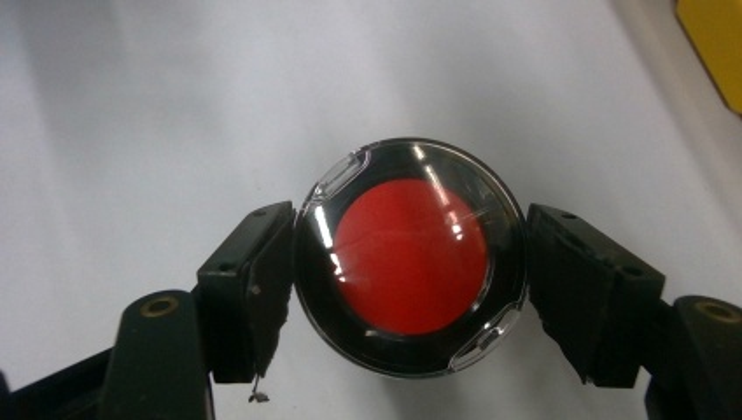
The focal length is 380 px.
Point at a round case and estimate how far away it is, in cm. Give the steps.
Location: (412, 258)
Opposite edges: (409, 139), (409, 377)
Span in pixels = 377 - 139 = 238 px
True span ≈ 5.2 cm
Distance from the camera = focal length * true span / span in pixels = 380 * 5.2 / 238 = 8.3 cm
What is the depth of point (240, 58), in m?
0.165
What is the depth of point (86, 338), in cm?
14.4
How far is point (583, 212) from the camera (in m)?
0.149
